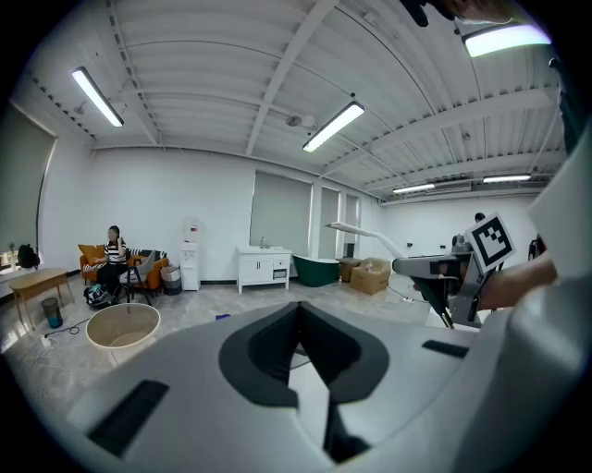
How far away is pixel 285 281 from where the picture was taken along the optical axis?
2.656 metres

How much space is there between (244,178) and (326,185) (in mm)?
2158

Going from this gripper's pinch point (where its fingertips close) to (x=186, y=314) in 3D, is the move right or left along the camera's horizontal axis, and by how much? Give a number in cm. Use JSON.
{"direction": "left", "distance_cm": 140.3}

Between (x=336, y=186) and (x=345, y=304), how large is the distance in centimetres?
312.0

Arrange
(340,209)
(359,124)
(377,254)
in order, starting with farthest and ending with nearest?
(377,254), (340,209), (359,124)

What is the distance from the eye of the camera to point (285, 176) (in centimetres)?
313.1

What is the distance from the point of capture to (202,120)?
1562 millimetres

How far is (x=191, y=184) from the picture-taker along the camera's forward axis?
217.5cm

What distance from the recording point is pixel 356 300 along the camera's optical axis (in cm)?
224.1

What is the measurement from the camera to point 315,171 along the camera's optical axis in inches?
124.90

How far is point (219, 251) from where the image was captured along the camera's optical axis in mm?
2483

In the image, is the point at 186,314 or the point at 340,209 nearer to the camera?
the point at 186,314

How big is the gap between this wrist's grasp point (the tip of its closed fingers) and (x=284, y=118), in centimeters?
240.9

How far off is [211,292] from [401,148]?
14.087 ft

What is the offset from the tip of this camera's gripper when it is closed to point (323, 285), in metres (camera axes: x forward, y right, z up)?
(2.824, 0.572, -1.017)

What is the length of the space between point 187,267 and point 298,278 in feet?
7.608

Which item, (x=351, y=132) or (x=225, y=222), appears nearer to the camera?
(x=351, y=132)

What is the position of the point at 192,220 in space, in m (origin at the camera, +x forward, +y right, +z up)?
(2.050, -1.771, 0.274)

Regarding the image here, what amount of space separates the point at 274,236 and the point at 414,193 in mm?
4758

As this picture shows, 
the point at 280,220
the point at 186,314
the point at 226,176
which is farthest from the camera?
the point at 280,220

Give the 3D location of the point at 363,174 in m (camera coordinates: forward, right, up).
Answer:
(3.312, 1.780, 1.656)

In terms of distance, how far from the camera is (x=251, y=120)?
172.0cm

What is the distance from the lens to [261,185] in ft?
9.484

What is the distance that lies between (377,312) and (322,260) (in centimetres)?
175.6

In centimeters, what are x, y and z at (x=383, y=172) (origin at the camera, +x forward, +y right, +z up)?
(302.1, 219.2, 162.8)

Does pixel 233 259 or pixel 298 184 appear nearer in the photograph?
pixel 233 259

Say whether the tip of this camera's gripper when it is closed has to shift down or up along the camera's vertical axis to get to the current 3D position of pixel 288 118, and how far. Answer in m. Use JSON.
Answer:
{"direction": "up", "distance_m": 1.466}
